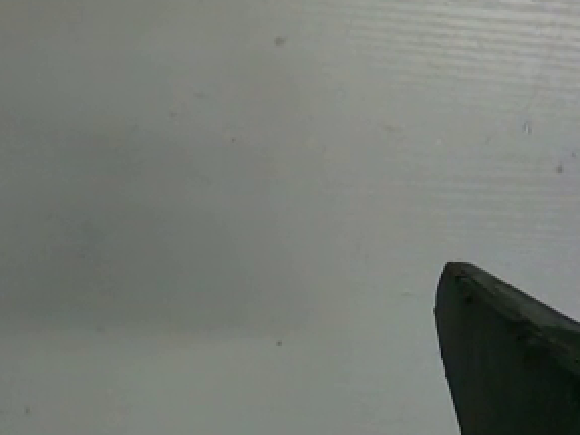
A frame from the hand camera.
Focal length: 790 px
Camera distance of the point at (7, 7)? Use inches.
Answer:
Around 9.6 in.
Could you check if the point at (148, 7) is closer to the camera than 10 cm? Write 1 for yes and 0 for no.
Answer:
0
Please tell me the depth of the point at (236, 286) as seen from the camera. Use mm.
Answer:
Around 271 mm.
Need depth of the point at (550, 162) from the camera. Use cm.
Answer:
Around 26.4 cm.
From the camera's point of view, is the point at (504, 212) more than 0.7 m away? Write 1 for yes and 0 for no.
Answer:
0
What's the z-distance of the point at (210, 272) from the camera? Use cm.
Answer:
Around 27.0 cm.
